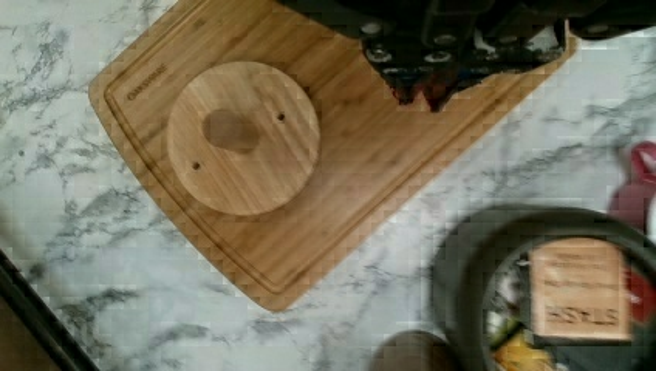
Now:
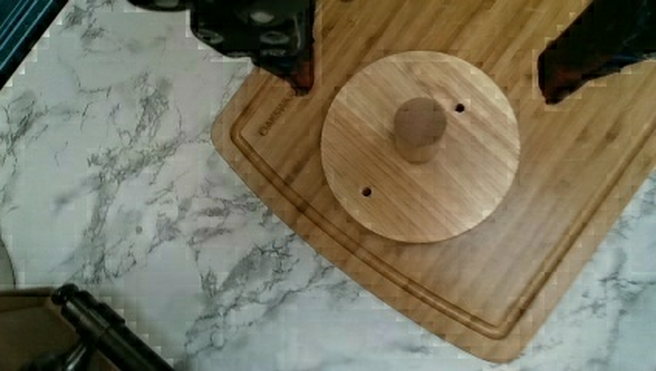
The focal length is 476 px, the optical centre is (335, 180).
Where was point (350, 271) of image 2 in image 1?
[178, 222]
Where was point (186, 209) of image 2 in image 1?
[62, 145]
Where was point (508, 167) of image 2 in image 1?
[304, 171]
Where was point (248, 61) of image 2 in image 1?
[135, 31]
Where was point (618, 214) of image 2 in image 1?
[385, 220]
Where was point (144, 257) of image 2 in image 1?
[22, 177]
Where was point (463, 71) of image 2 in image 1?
[290, 88]
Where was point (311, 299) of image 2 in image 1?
[148, 238]
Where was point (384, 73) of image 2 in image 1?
[230, 75]
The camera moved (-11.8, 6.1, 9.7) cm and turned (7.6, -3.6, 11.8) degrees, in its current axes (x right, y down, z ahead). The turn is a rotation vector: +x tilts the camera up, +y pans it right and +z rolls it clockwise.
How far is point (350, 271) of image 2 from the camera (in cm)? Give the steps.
Same point in image 1: (178, 222)
Lens distortion: small
Without the rotation = (178, 222) rotated by (-7.6, 3.6, -11.8) degrees = (225, 314)
Shift in x = 225 - 350 = -125 px
Pixels from centre = 225 - 335 = -110 px
Depth = (focal length * move right - pixels from centre * move ahead) / shift = (476 * (-11.8) - (-110) * 9.7) / (-125) = (-5616.8 - (-1067)) / (-125) = -4549.8 / (-125) = 36.4 cm
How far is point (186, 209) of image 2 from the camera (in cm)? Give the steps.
Same point in image 1: (62, 145)
Lens distortion: small
Without the rotation = (62, 145) rotated by (-7.6, 3.6, -11.8) degrees = (104, 260)
Shift in x = 104 - 186 = -82 px
Pixels from centre = 104 - 335 = -231 px
Depth = (focal length * move right - pixels from centre * move ahead) / shift = (476 * (-11.8) - (-231) * 9.7) / (-82) = (-5616.8 - (-2240.7)) / (-82) = -3376.1 / (-82) = 41.2 cm
